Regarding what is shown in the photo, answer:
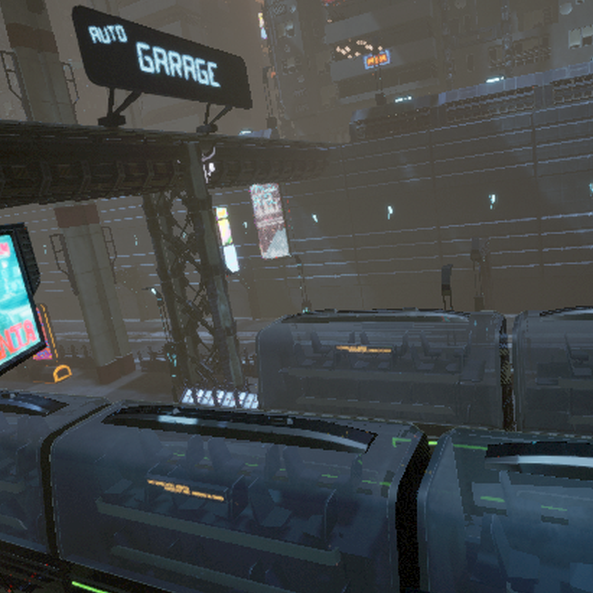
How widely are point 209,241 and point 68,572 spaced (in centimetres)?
1358

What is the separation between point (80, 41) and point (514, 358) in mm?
14476

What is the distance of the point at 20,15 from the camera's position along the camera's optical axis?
24.4 m

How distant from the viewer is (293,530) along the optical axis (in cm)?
876

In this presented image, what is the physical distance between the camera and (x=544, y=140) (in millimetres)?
24252

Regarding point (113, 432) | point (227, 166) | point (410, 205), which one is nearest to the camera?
point (113, 432)

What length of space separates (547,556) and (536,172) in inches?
933

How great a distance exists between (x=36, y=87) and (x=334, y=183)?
17.2 m

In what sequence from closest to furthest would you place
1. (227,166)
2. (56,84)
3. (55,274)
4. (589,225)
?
(227,166) → (589,225) → (56,84) → (55,274)

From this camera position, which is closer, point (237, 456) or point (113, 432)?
point (237, 456)

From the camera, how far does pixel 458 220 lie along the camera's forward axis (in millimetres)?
28031

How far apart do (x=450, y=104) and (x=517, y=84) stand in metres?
3.87

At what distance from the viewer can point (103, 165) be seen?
1645cm

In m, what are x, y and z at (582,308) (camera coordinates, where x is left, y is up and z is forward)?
(-7.70, -0.30, 11.54)

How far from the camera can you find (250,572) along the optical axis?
9213 millimetres

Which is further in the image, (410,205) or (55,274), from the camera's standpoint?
(55,274)

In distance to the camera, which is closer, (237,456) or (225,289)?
(237,456)

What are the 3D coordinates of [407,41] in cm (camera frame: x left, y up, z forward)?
(-904, 2057, 3553)

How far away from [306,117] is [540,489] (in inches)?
1549

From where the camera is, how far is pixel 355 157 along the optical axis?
3032 centimetres

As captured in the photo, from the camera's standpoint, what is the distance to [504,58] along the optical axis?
113 ft

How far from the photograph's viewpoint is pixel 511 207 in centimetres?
2624

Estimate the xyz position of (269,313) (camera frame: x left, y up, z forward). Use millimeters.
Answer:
(1928, -1285, 37345)
